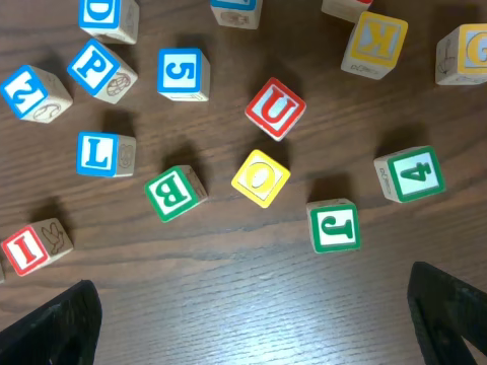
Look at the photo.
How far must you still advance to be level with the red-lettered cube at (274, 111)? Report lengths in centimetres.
14.5 cm.
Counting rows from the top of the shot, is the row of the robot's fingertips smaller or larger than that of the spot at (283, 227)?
Larger.
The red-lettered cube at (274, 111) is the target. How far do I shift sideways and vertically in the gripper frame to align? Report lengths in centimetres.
2.0 cm right, 2.3 cm up.
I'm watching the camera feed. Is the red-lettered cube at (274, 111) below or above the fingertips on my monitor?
Above.
